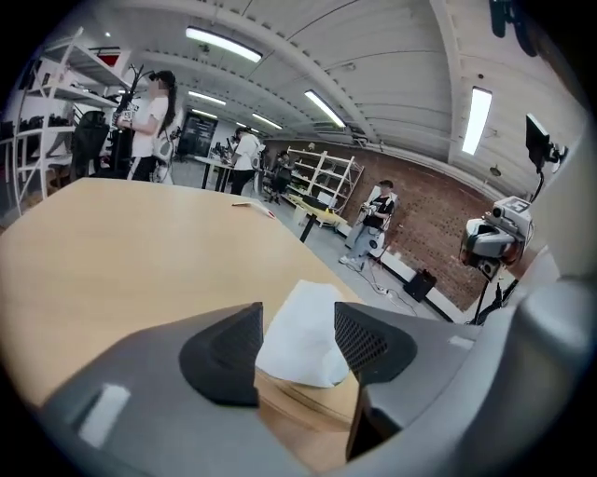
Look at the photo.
The camera is separated from point <248, 170> by 1.99m.
The camera is separated from point <220, 246> by 0.33m.
The camera is separated from point <184, 140> by 4.05m.
The camera is separated from point <425, 265> by 2.32m.
The camera is separated from point <370, 117> by 2.31m.
The camera is separated from point <229, 244> by 0.36m.
Taking depth into account, point <248, 170> and point <229, 244> are 2.02m apart.
distance from point <370, 117> to point <253, 262> is roughly 3.72m
